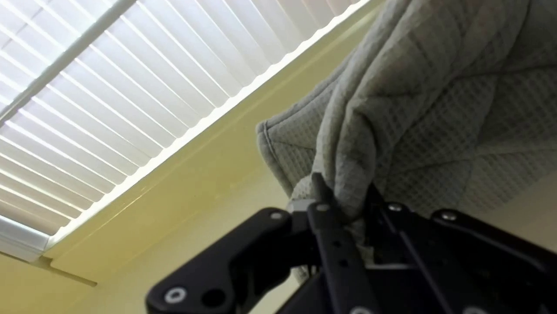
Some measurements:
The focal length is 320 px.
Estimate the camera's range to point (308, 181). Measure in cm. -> 17.8cm
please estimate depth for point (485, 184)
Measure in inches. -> 6.7in
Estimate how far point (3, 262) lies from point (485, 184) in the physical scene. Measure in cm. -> 54.0cm
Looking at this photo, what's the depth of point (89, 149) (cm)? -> 37.3cm
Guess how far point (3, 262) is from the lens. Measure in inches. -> 16.2in
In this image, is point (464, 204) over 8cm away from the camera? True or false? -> true
